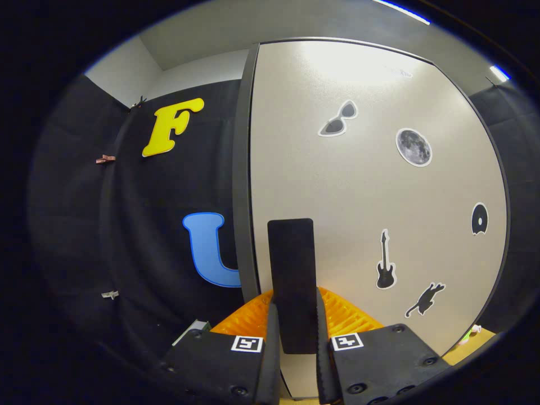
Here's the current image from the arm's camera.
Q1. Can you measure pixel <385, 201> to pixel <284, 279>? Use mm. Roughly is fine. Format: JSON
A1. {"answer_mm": 115}

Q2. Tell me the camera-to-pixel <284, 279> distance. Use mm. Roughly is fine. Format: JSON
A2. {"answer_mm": 119}

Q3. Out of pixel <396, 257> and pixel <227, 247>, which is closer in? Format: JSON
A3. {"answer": "pixel <396, 257>"}

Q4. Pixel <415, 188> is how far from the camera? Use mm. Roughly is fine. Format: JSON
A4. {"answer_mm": 131}

